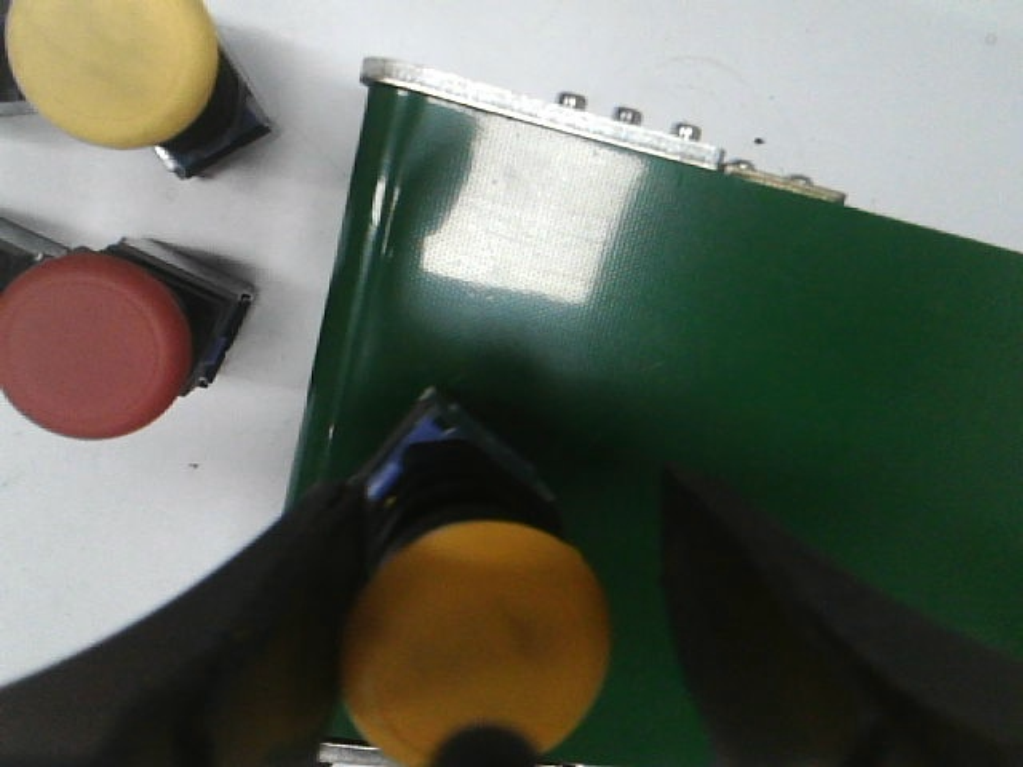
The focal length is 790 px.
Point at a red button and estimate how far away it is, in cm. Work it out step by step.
Location: (93, 331)
Endpoints: (95, 253), (95, 437)
Apparent size = 437 − 253 = 184 px
Actual size ≈ 3.8 cm
Distance = focal length × actual size ÷ apparent size = 790 × 3.8 ÷ 184 = 16.3 cm
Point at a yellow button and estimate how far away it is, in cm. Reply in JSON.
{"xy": [119, 72], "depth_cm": 15.4}
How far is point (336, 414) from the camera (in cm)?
17.9
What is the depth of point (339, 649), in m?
0.109
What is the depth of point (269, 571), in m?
0.091
